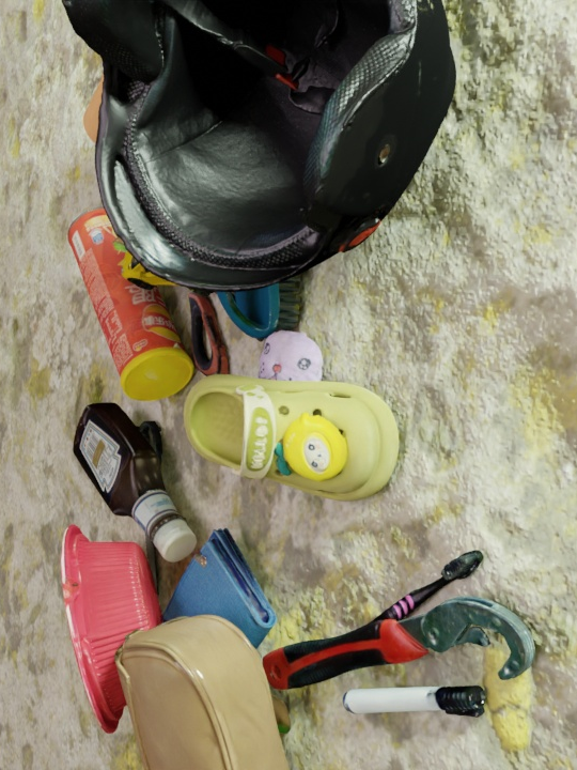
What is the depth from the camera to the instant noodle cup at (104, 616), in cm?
91.2
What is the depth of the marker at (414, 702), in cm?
69.1
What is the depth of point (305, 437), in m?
0.71
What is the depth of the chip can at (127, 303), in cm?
98.9
